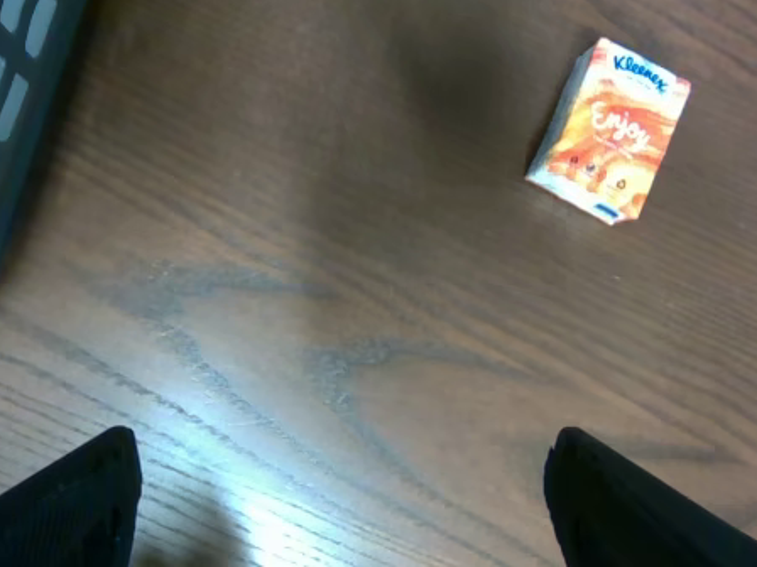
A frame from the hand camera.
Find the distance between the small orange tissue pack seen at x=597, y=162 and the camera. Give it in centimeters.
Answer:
24.8 cm
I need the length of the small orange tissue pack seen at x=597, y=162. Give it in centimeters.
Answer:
7.5 cm
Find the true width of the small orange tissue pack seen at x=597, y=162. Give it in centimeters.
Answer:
5.2 cm
